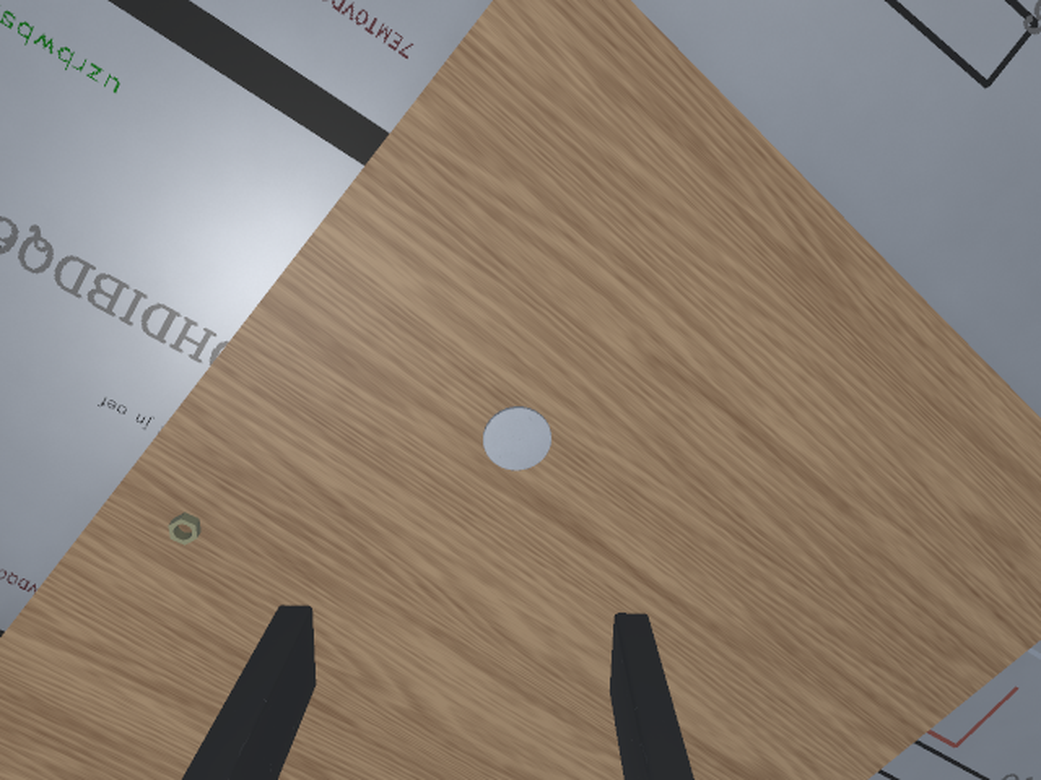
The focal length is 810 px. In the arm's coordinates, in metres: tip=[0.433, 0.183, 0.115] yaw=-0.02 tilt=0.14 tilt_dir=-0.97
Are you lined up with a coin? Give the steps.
Coin: pixel (516, 437)
Where the gripper would land: (459, 404)
Gap right in the image ≈ 0.021 m
Gap up in the image ≈ -0.013 m
Image right, in the arm's axes = (cos(yaw), sin(yaw)) = (cos(-0.02), sin(-0.02)) = (1.000, -0.020)
Image up, in the arm's axes = (-sin(yaw), cos(yaw)) = (0.020, 1.000)
Move = gap right · image right + gap up · image up = 0.021 · (1.000, -0.020) + (-0.013) · (0.020, 1.000) = (0.021, -0.013) m
Goal = tip + move = (0.433, 0.183) + (0.021, -0.013) = (0.454, 0.170) m
Distance to move = √(0.021² + (-0.013)²) = 0.025 m
Lined up (within 0.02 m)? 0.025 ≥ 0.02, so no
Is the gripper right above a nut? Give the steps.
Nut: pixel (182, 535)
Where the gripper would land: (459, 404)
Gap right in the image ≈ -0.102 m
Gap up in the image ≈ -0.050 m
Image right, in the arm's axes = (cos(yaw), sin(yaw)) = (cos(-0.02), sin(-0.02)) = (1.000, -0.020)
Image up, in the arm's axes = (-sin(yaw), cos(yaw)) = (0.020, 1.000)
Move = gap right · image right + gap up · image up = -0.102 · (1.000, -0.020) + (-0.050) · (0.020, 1.000) = (-0.103, -0.048) m
Goal = tip + move = (0.433, 0.183) + (-0.103, -0.048) = (0.330, 0.135) m
Distance to move = √((-0.103)² + (-0.048)²) = 0.114 m
Lined up (within 0.02 m)? 0.114 ≥ 0.02, so no
